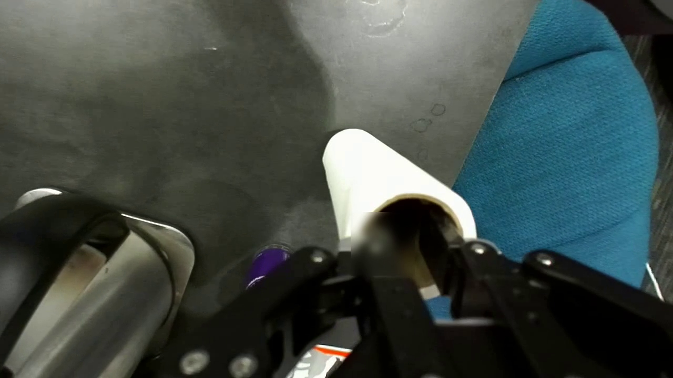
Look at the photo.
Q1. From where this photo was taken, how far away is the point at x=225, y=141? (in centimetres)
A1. roughly 35.8 centimeters

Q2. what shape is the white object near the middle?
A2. It's a hollow cylinder, like a tube.

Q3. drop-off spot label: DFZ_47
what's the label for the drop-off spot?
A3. It's DFZ_47

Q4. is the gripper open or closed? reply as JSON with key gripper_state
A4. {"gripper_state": "open"}

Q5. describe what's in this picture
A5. A black robot gripper is at a white paper roll on a dark grey table, with a blue fabric chair on the right, a metal object with a black handle on the left and a purple item near the gripper.

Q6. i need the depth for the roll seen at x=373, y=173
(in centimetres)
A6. roughly 17.9 centimeters

